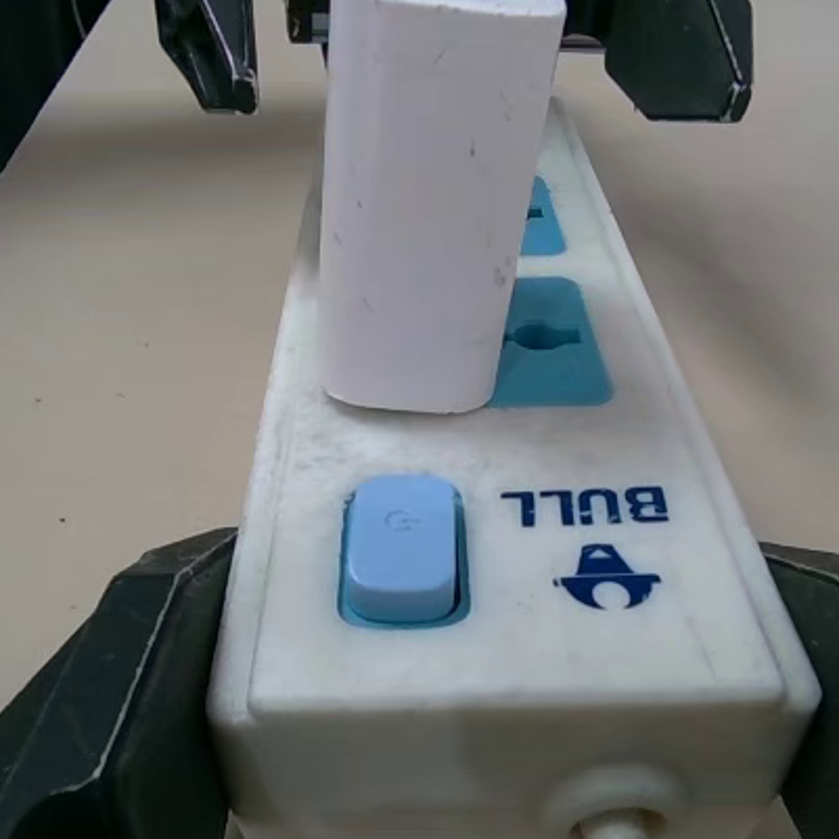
The width across the blue switch works out to 0.5in.
The power strip lies at roughly 3.2in from the camera.
